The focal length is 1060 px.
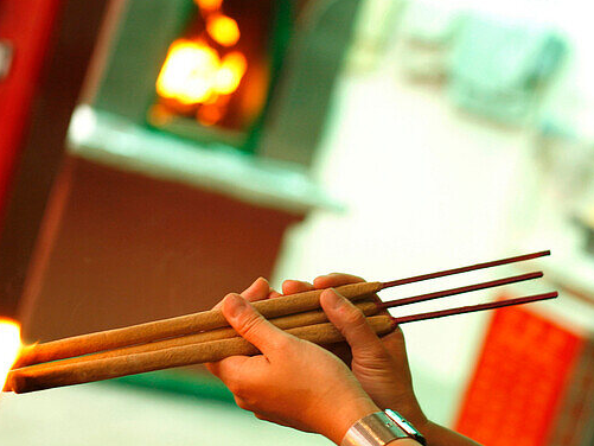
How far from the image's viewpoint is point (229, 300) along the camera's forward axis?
3.69 feet

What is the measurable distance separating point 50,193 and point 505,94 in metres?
4.76

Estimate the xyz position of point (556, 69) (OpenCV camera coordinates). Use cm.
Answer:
(172, -102, 690)

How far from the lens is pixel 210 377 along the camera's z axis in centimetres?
510

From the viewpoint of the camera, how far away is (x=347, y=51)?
5068mm

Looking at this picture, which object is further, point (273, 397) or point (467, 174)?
point (467, 174)

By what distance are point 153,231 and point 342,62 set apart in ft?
3.90

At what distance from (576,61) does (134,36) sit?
10.8 ft

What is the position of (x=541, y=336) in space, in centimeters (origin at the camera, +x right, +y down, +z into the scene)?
(104, 48, 451)

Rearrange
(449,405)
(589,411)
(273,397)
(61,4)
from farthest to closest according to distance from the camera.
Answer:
(449,405) → (589,411) → (61,4) → (273,397)

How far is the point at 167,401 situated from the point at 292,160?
50.0 inches

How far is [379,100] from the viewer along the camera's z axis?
286 inches

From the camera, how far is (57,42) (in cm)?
257

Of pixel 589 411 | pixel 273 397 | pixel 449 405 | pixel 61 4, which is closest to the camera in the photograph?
pixel 273 397

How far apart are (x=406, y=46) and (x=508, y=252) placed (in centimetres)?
164

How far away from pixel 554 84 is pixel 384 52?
1.20 metres

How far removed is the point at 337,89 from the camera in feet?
16.7

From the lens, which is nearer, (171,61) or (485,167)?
(171,61)

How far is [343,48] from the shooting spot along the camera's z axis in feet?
16.5

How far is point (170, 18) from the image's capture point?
470 cm

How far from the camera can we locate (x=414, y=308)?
649cm

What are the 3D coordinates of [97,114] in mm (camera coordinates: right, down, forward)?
(-885, -485, 4765)

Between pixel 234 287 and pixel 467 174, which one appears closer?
pixel 234 287
